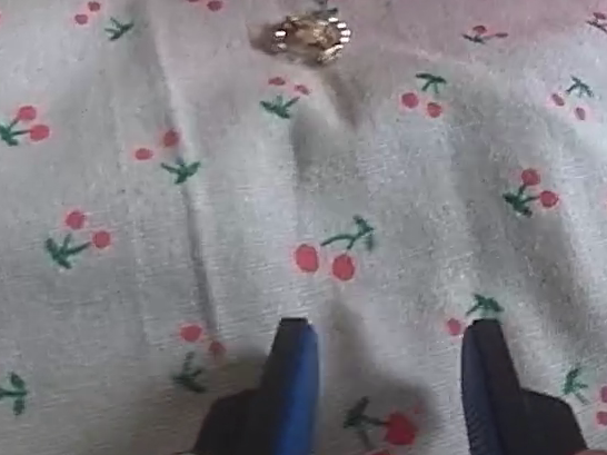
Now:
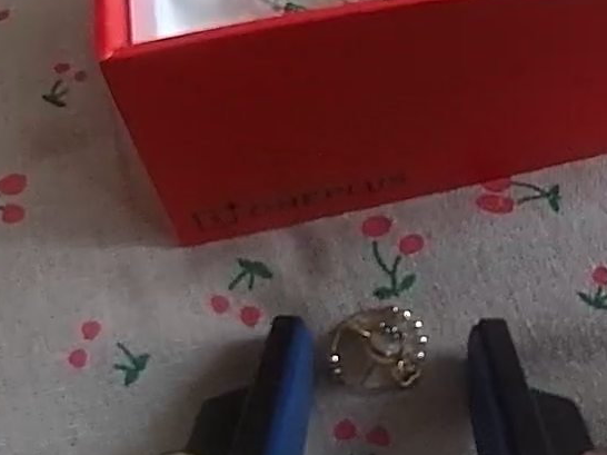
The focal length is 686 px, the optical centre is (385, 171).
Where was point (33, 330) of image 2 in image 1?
out of view
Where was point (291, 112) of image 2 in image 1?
out of view
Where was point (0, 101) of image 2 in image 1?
out of view
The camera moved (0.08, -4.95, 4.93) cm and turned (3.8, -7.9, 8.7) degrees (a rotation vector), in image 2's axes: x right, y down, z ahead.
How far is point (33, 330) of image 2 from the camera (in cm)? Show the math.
Match in image 1: out of view, so can't triangulate
Depth ≈ 11.0 cm
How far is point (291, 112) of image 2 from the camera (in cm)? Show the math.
Match in image 1: out of view, so can't triangulate
Depth ≈ 10.3 cm
